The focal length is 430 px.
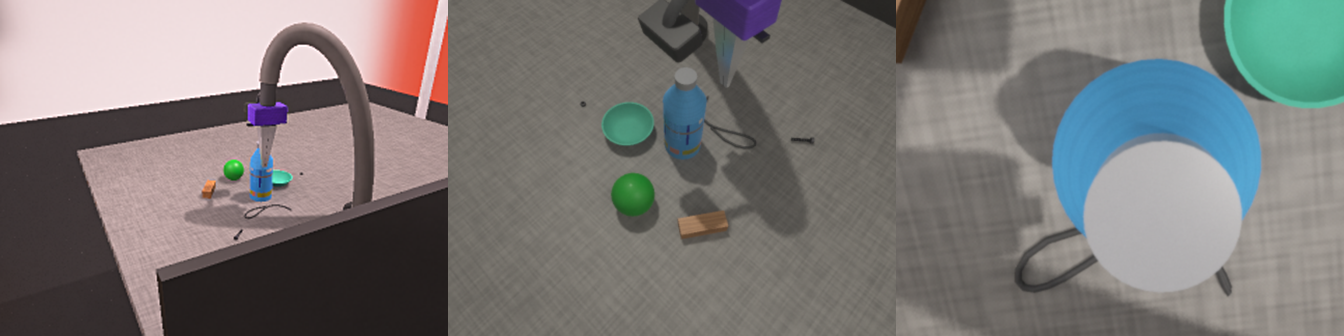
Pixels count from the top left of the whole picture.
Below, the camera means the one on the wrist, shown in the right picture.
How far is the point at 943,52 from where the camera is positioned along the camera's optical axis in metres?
0.248

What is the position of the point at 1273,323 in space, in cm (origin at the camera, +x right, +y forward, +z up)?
(9.7, 26.8, -9.9)

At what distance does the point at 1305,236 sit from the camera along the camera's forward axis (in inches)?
10.07

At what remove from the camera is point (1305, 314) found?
0.266 m

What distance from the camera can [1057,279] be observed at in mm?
267

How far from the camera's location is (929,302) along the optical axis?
0.916 ft

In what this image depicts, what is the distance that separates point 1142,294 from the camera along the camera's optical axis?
0.269 m

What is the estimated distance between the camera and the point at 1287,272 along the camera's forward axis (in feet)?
0.857

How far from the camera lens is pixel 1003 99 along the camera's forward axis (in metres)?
0.251

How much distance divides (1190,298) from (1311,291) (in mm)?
75

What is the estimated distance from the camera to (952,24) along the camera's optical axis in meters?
0.244

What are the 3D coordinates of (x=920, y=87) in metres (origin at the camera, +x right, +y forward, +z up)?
(-0.115, 0.252, 0.046)

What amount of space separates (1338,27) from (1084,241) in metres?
0.186

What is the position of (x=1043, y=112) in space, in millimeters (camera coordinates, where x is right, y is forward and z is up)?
(-44, 251, 32)
